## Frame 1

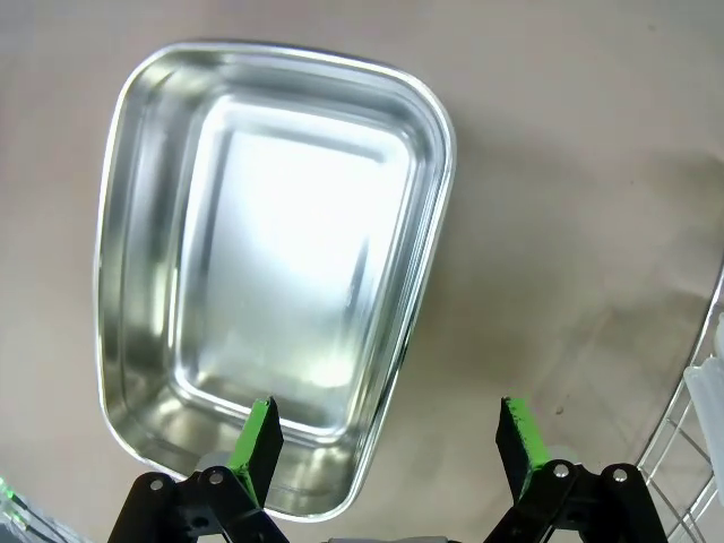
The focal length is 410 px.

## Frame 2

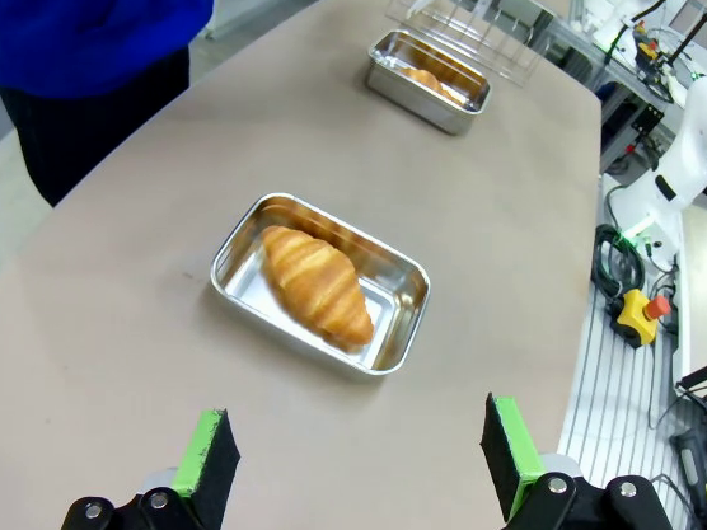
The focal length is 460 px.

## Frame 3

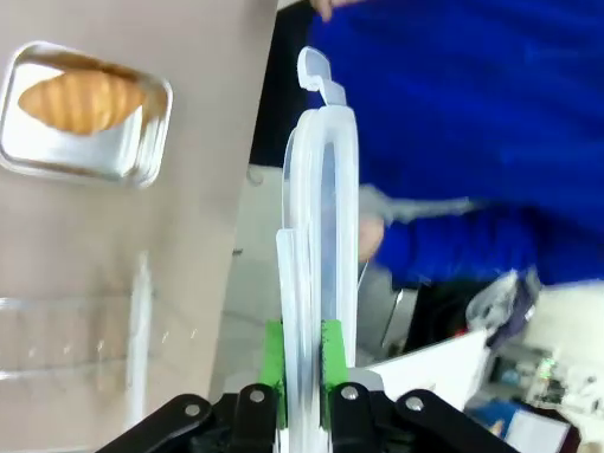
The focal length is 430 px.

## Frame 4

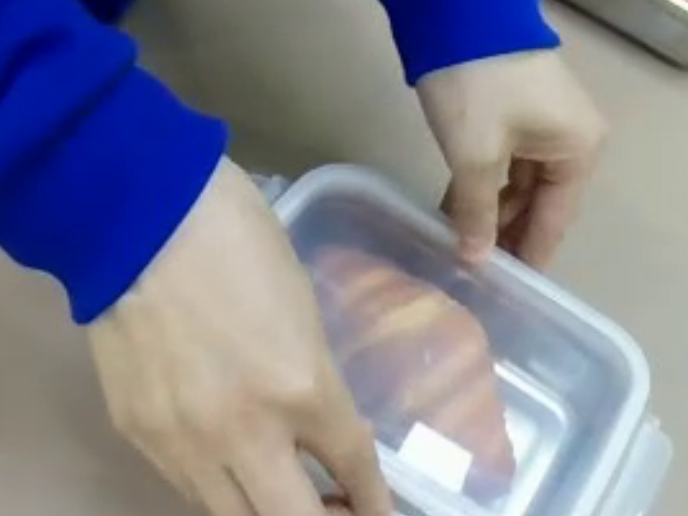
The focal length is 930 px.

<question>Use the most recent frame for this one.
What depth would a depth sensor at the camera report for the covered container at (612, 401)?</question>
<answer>about 0.422 m</answer>
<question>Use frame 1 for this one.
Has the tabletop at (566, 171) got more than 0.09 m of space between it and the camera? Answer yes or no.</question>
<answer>yes</answer>
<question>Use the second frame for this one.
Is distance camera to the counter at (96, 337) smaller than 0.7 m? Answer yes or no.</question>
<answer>yes</answer>
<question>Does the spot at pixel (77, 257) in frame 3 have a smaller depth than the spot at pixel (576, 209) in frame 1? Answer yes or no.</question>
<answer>no</answer>
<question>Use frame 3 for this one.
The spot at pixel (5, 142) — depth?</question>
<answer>about 0.371 m</answer>
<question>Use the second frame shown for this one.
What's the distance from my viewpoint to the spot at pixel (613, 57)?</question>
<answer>about 1.581 m</answer>
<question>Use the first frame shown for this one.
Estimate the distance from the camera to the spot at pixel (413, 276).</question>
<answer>about 0.170 m</answer>
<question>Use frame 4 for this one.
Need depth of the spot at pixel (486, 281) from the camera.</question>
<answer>about 0.439 m</answer>
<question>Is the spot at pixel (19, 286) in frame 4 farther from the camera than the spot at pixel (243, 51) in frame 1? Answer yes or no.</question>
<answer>yes</answer>
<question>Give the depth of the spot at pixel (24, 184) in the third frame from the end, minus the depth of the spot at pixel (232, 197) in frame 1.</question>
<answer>1.134 m</answer>
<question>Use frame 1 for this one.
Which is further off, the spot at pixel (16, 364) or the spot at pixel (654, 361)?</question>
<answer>the spot at pixel (16, 364)</answer>
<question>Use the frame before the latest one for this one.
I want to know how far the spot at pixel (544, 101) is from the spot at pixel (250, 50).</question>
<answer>about 0.394 m</answer>
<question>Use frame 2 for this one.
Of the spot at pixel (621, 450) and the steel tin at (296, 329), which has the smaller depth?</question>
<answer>the steel tin at (296, 329)</answer>
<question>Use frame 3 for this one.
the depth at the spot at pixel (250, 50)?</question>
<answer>about 0.570 m</answer>
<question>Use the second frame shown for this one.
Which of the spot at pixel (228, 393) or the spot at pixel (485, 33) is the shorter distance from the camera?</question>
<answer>the spot at pixel (228, 393)</answer>
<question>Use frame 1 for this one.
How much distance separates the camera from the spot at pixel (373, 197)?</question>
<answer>about 0.178 m</answer>
